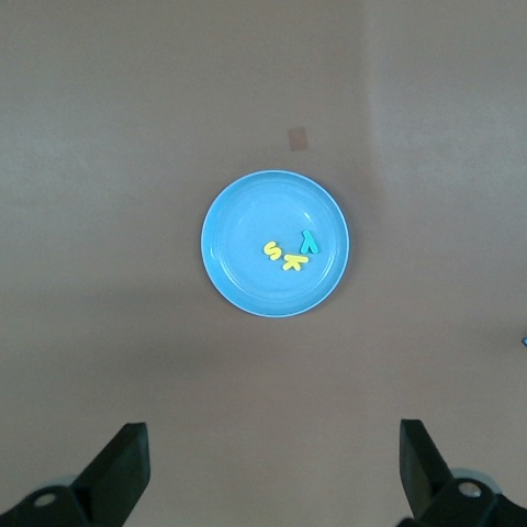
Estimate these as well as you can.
the blue plate width across - 199 millimeters
the blue plate camera depth - 592 millimeters
